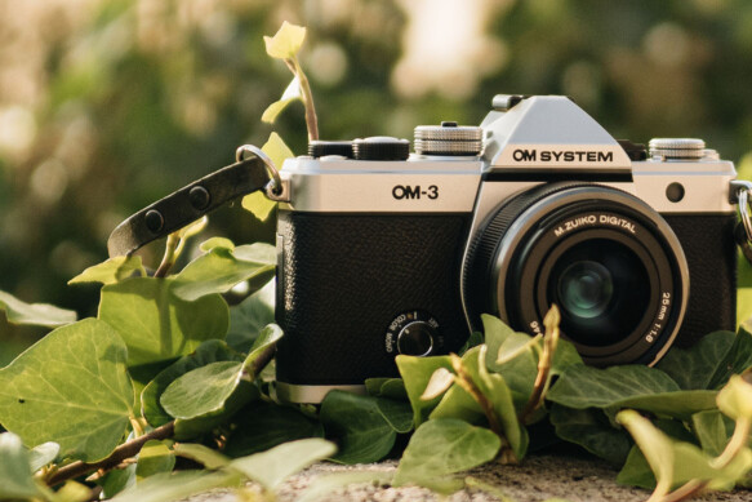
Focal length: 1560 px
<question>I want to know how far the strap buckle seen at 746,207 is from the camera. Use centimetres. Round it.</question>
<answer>It's roughly 48 centimetres from the lens.</answer>
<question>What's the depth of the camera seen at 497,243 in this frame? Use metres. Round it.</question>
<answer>Depth: 0.44 metres.</answer>
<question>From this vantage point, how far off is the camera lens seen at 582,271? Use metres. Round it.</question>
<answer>The camera lens seen at 582,271 sits about 0.46 metres away.</answer>
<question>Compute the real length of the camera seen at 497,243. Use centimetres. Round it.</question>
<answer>That's around 13 centimetres.</answer>
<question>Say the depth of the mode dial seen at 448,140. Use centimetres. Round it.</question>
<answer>47 centimetres, roughly.</answer>
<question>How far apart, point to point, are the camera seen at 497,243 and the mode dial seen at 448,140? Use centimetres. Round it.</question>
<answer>About 4 centimetres, straight-line.</answer>
